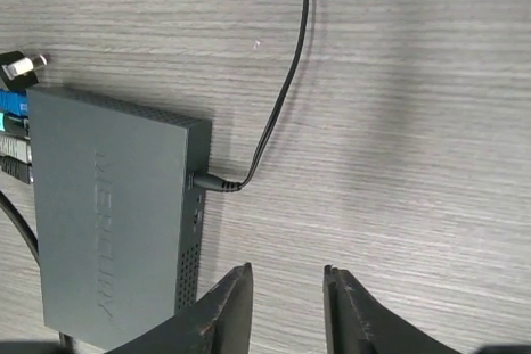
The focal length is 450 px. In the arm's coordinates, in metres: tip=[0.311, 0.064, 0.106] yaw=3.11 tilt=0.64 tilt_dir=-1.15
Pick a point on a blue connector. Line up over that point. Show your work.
Blue connector: pixel (13, 104)
Spot straight below the gripper: (346, 208)
Gap right in the image ≈ -0.196 m
Gap up in the image ≈ 0.051 m
Image right, in the arm's axes = (cos(yaw), sin(yaw)) = (cos(3.11), sin(3.11)) = (-1.000, 0.032)
Image up, in the arm's axes = (-sin(yaw), cos(yaw)) = (-0.032, -1.000)
Move = gap right × image right + gap up × image up = -0.196 × (-1.000, 0.032) + 0.051 × (-0.032, -1.000) = (0.194, -0.057) m
Target = tip + move = (0.311, 0.064) + (0.194, -0.057) = (0.505, 0.007) m
Distance to move = √(0.194² + (-0.057)²) = 0.202 m
Already lined up (within 0.02 m)? 0.202 ≥ 0.02, so no
